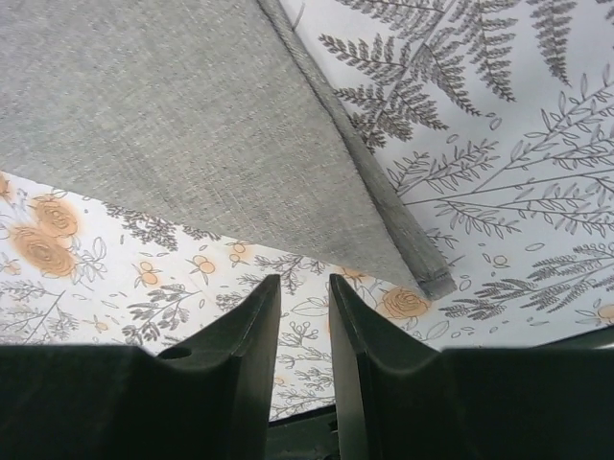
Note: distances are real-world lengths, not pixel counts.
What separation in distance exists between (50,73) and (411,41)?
16.1 cm

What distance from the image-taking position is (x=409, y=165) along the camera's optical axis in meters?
0.168

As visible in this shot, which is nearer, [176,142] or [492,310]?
[176,142]

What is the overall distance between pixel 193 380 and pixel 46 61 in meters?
0.189

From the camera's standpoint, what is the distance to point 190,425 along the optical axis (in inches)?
1.93

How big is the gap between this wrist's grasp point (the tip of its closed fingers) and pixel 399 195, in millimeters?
65

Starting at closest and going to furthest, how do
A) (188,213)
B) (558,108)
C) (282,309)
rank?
(558,108)
(188,213)
(282,309)

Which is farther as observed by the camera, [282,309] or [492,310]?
[282,309]

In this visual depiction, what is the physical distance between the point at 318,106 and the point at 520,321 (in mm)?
165

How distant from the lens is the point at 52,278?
27.5 centimetres

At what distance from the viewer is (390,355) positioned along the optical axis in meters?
0.072

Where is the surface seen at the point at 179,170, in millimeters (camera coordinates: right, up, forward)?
(-65, 33, 192)

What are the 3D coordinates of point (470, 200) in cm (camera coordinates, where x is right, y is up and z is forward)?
(7.5, 1.5, 17.3)

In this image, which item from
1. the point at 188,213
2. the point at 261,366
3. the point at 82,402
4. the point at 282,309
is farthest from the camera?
the point at 282,309

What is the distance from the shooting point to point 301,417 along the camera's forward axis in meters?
0.331

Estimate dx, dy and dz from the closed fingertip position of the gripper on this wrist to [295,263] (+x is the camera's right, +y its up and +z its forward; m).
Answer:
(-0.006, 0.002, 0.069)

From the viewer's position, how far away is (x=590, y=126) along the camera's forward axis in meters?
0.144

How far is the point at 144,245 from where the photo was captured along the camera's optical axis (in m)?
0.234

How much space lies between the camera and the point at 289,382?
298mm

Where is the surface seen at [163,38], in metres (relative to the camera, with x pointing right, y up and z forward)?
(-0.059, 0.081, 0.154)

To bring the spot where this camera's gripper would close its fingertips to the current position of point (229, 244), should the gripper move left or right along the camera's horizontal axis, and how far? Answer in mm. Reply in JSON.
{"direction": "left", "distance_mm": 44}

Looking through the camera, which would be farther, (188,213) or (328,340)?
(328,340)

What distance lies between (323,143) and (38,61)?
0.135m

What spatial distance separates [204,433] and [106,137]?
17.6 cm

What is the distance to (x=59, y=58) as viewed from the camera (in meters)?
0.167

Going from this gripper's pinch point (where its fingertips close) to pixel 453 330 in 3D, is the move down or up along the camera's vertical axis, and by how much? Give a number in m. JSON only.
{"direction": "down", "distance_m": 0.039}

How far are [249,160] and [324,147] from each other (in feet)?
0.124
